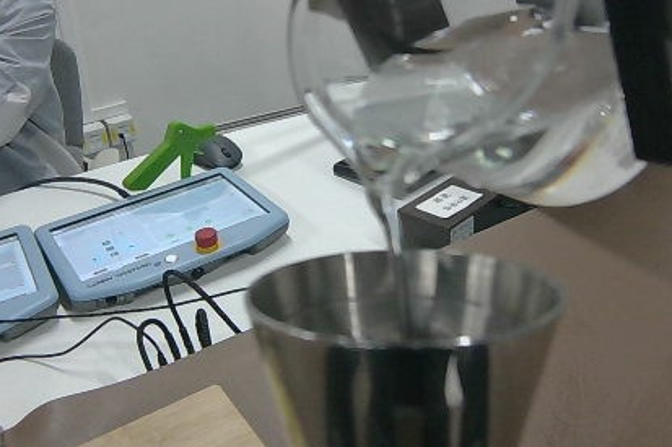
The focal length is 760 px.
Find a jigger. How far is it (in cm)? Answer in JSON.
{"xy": [404, 376], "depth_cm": 9.5}
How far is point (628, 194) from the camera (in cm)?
87.4
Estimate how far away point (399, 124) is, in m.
0.126
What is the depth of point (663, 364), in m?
0.614
